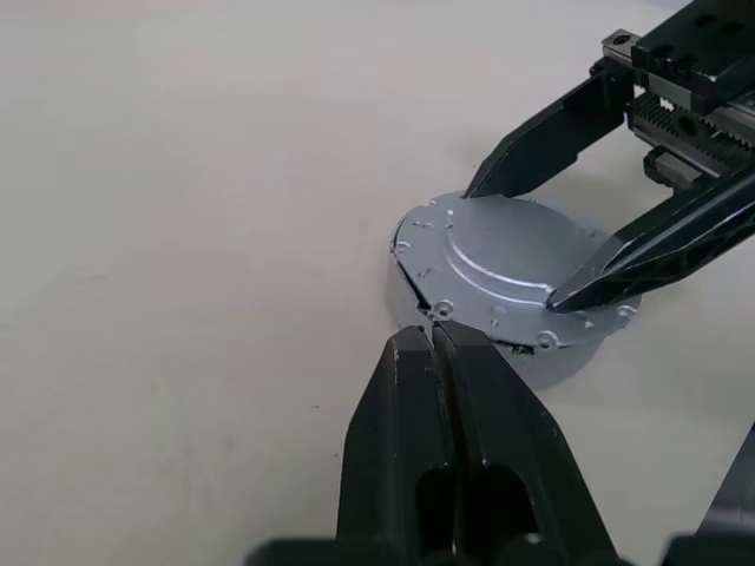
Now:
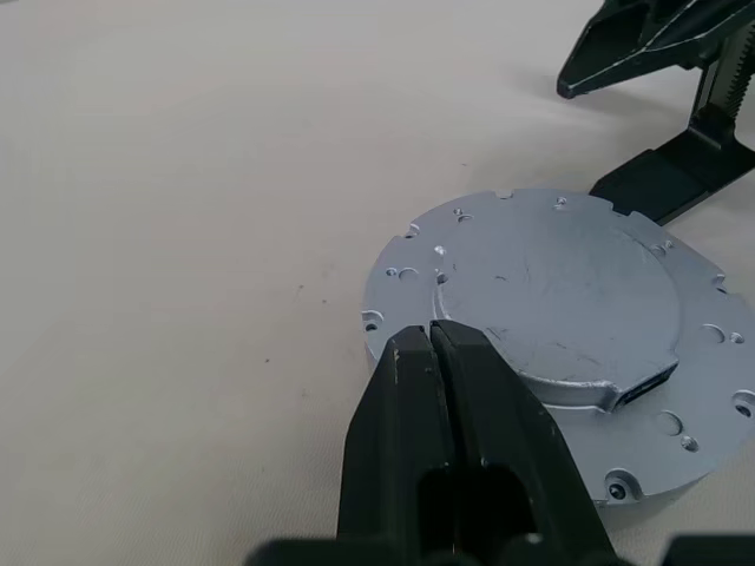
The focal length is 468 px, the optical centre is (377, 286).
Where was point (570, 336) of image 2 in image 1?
hidden
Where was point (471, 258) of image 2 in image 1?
[451, 297]
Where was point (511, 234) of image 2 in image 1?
[489, 281]
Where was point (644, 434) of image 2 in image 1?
hidden
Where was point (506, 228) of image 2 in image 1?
[487, 275]
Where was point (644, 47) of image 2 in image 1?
moved
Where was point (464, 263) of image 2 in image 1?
[444, 300]
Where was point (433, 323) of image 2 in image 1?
on the gripper
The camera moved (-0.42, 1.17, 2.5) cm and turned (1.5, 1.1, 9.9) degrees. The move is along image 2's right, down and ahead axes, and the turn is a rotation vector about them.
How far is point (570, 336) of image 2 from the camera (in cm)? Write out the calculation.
In image 1: hidden, so can't triangulate
Depth by eye ≈ 11.0 cm
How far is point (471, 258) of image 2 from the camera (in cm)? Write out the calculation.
In image 1: (451, 297)
Lens distortion: small
Corrected for the turn = (451, 297) rotated by (-1.5, -1.1, -9.9) degrees = (444, 297)
Shift in y = 297 - 258 = 39 px
Pixels from centre = 297 - 286 = 11 px
Depth = (focal length × move down - pixels from centre × move ahead) / shift = (468 × 1.17 - 11 × 2.5) / 39 = (547.56 - 27.5) / 39 = 520.06 / 39 = 13.3 cm
